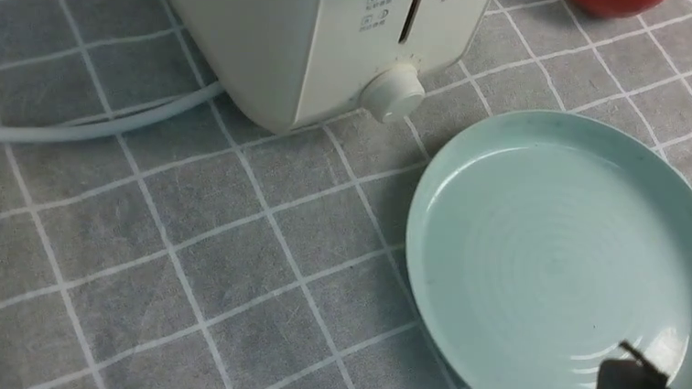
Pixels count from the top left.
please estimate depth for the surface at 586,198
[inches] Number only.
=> 17.2
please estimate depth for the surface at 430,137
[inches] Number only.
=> 17.7
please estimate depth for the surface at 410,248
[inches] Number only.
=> 15.3
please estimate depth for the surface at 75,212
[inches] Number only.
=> 15.3
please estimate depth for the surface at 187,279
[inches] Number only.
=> 15.2
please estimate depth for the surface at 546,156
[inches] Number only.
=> 17.5
